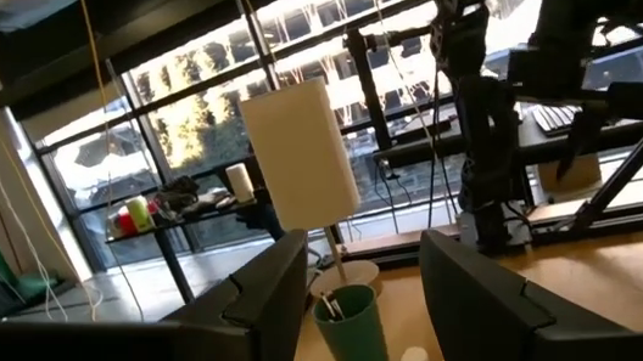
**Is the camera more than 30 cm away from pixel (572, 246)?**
Yes.

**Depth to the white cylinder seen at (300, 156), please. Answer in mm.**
About 657 mm from the camera.

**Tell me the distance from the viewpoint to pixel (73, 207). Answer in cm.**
Roughly 453.5 cm from the viewpoint.

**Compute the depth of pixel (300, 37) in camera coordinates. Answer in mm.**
The camera is 3340 mm from pixel (300, 37).

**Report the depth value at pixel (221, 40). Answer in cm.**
Roughly 352.5 cm.

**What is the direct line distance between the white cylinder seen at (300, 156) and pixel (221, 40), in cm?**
323.2 cm or so.

